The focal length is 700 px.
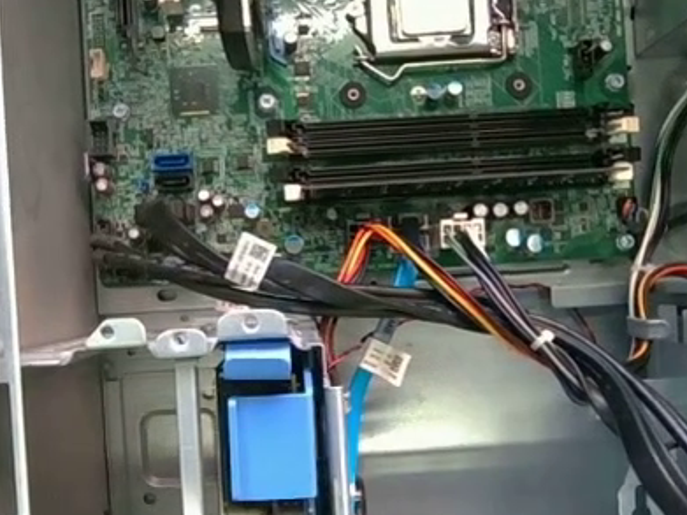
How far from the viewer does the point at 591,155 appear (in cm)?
31.8

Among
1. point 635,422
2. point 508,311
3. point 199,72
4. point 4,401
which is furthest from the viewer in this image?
point 199,72

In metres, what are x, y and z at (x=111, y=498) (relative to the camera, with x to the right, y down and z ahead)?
(-0.109, 0.113, 0.313)

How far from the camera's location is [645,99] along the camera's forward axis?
1.116ft

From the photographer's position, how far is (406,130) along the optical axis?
314 millimetres

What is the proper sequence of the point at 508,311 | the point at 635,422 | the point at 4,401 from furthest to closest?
the point at 508,311 > the point at 635,422 > the point at 4,401

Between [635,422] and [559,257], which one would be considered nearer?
[635,422]

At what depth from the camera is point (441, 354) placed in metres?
0.33

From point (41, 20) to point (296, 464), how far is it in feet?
0.63

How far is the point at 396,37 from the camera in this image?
12.54 inches

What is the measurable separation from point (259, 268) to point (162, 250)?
0.251 feet

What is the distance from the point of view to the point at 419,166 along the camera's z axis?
0.31 metres

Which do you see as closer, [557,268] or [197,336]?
[197,336]

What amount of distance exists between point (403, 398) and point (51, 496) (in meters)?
0.17

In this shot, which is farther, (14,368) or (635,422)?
(635,422)

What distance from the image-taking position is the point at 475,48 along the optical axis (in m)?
0.32

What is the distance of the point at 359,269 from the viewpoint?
27.5cm

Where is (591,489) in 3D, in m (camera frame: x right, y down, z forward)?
(0.118, 0.111, 0.336)

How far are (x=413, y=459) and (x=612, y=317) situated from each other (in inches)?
4.47

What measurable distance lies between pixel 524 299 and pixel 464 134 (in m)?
0.08

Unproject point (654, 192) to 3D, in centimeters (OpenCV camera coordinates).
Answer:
(13.8, -2.9, 32.3)

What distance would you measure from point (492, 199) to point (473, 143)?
0.03 metres

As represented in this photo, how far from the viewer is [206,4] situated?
316 millimetres
